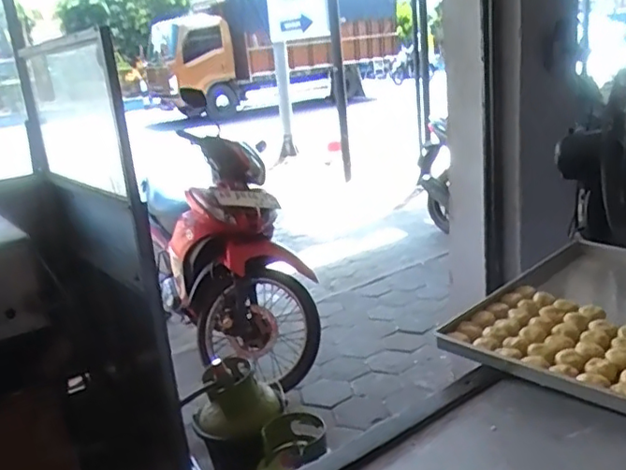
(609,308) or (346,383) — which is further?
(346,383)

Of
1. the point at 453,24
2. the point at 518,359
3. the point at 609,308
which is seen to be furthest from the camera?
the point at 453,24

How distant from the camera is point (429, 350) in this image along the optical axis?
255.0 cm

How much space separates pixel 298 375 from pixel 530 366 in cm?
160.5

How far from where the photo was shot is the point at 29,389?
162.9cm

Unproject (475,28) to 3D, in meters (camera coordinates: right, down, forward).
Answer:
(0.433, -0.549, 1.613)

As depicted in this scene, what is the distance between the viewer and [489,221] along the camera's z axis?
5.951 ft

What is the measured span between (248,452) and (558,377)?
1131mm

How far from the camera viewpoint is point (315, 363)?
2.459 metres

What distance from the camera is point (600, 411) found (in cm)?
75.6

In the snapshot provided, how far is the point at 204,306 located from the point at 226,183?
551 millimetres

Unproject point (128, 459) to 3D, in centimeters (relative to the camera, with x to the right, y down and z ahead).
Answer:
(-55.5, 67.5, 181.8)

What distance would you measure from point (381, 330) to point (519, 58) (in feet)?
4.774

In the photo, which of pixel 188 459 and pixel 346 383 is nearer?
pixel 188 459

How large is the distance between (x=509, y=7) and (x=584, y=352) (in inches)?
39.62

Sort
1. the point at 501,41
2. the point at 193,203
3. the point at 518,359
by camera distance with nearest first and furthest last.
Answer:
the point at 518,359, the point at 501,41, the point at 193,203

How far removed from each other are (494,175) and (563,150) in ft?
0.952

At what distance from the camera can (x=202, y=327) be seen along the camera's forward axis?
2.460m

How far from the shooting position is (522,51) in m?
1.579

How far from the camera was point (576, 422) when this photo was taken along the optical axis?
0.750 m

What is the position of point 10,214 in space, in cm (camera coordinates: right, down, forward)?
(-97.6, -6.5, 194.8)

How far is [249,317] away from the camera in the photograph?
7.539ft

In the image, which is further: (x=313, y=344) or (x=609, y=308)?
(x=313, y=344)
